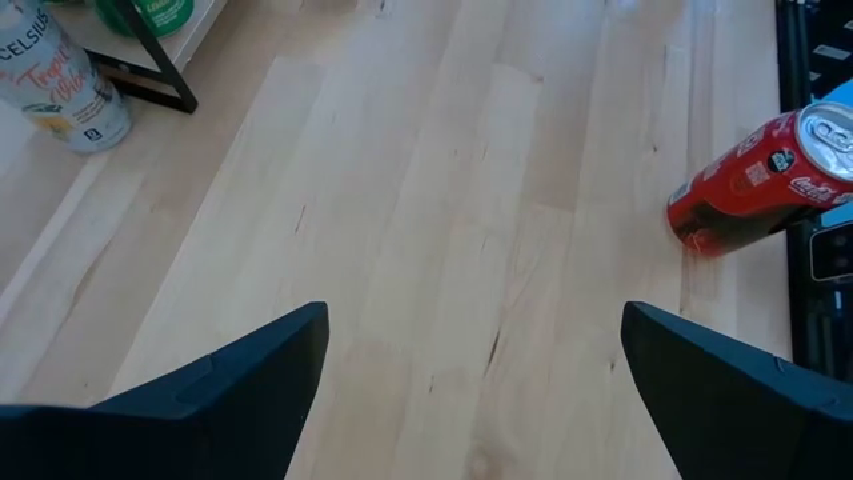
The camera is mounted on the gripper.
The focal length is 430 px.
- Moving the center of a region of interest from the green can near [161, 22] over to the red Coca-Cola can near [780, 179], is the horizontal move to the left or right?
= right
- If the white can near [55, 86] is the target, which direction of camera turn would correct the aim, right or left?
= left
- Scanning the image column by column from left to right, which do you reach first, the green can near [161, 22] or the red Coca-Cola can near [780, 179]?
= the green can
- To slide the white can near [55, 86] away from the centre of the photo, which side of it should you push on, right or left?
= right
